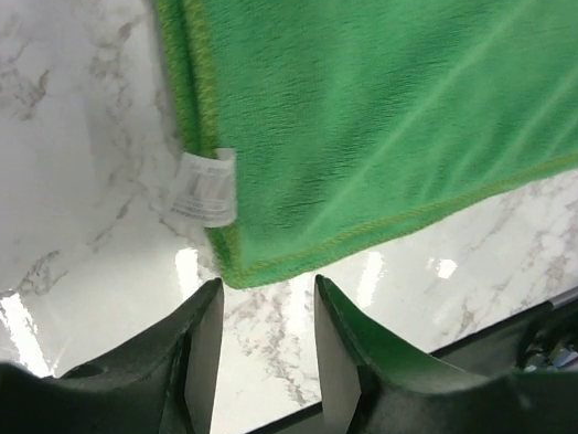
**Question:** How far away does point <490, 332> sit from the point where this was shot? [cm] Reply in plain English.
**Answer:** Its depth is about 36.6 cm.

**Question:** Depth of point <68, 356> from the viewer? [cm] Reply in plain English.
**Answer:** Close to 16.3 cm.

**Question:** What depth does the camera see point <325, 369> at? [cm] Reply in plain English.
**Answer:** 11.6 cm.

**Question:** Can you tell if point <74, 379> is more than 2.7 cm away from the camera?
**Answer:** Yep.

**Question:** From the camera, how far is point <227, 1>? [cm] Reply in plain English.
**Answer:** 11.8 cm, roughly.

